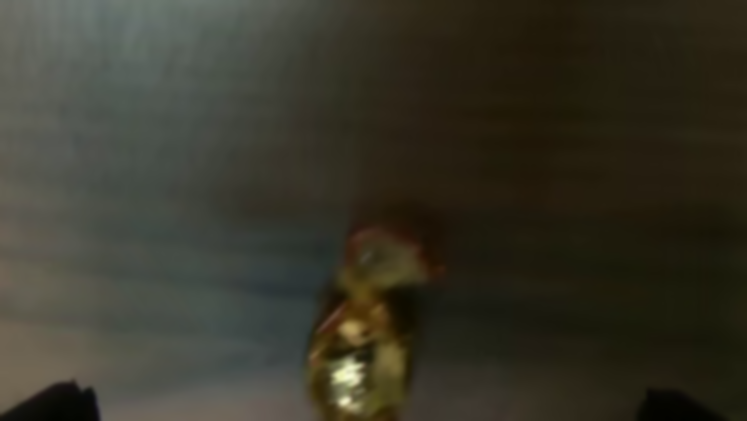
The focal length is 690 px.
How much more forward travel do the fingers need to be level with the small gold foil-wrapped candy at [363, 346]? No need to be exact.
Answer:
2 centimetres
